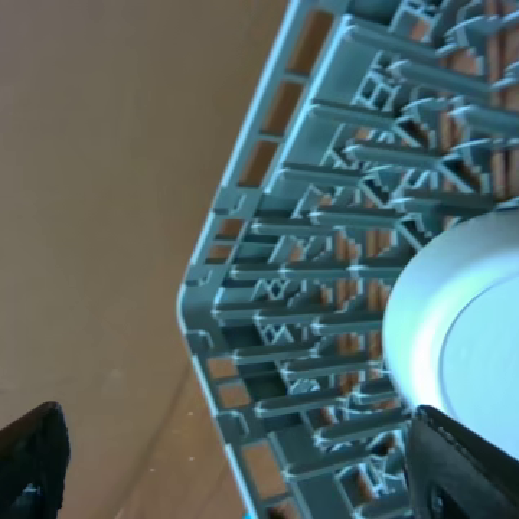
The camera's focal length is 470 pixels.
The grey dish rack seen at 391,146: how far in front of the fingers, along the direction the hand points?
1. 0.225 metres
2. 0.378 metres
1.
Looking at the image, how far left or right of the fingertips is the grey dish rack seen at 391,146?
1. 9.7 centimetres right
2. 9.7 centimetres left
1.
